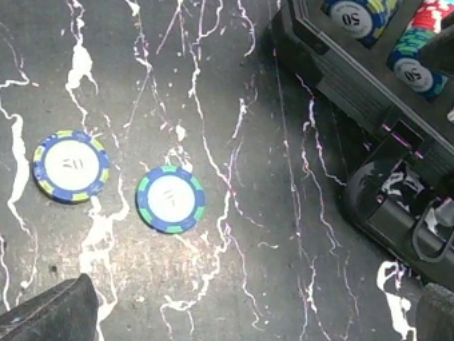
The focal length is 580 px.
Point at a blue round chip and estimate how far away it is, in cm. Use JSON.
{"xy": [170, 191], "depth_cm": 33.6}
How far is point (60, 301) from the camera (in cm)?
12.6
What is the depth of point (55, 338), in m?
0.122
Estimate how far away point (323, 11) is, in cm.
35.0
